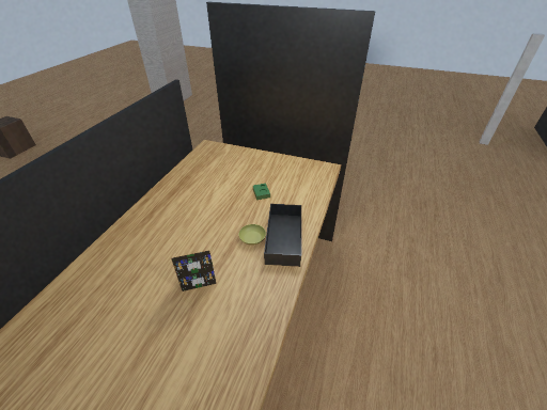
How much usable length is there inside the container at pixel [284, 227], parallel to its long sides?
22 cm.
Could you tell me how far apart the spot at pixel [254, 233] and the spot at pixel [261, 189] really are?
22 cm.
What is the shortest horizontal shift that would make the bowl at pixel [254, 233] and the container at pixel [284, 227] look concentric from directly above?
10 cm.
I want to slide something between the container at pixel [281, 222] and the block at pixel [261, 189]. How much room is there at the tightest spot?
9 cm.
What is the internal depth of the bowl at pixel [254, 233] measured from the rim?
2 cm.
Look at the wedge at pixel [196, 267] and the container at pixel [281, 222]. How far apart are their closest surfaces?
15 cm.
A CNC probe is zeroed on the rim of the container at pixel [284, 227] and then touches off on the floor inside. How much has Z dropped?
5 cm.
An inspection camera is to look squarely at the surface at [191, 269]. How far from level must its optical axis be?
0°.
